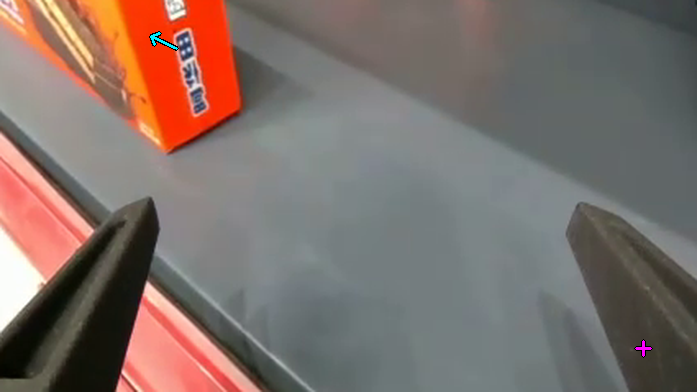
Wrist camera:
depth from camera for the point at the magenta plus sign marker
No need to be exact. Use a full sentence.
From where the picture was taken, the point at the magenta plus sign marker is about 9 cm away.
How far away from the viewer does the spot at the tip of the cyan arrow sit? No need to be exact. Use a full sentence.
The distance between the lens and the spot at the tip of the cyan arrow is 21 cm.
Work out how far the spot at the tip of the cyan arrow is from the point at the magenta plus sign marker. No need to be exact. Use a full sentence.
The distance of the spot at the tip of the cyan arrow from the point at the magenta plus sign marker is about 20 cm.
